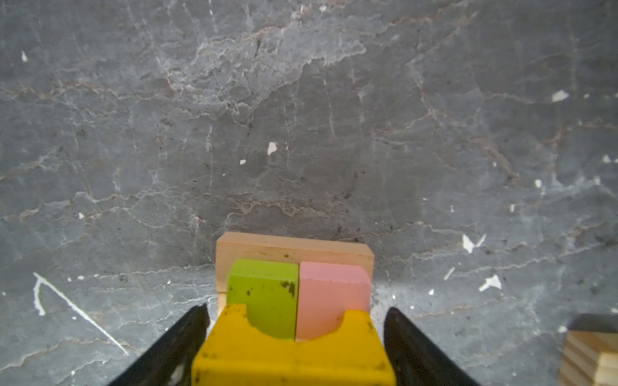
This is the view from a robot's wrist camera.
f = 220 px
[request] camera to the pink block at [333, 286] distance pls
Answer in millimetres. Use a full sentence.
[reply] Along the camera's viewing axis, the pink block at [333, 286] is 87 millimetres out.
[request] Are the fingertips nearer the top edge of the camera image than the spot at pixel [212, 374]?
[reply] Yes.
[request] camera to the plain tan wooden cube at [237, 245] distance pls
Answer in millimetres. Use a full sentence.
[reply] Along the camera's viewing axis, the plain tan wooden cube at [237, 245] is 103 millimetres out.
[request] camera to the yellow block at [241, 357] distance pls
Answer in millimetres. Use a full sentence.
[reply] Along the camera's viewing axis, the yellow block at [241, 357] is 63 millimetres out.
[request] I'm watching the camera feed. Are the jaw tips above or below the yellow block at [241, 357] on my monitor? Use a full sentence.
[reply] The jaw tips appear above the yellow block at [241, 357] in the image.
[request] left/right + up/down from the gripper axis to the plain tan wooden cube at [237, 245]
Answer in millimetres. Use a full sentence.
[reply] To line the gripper up with the plain tan wooden cube at [237, 245] in its own frame, it should move 27 millimetres left and 21 millimetres up.
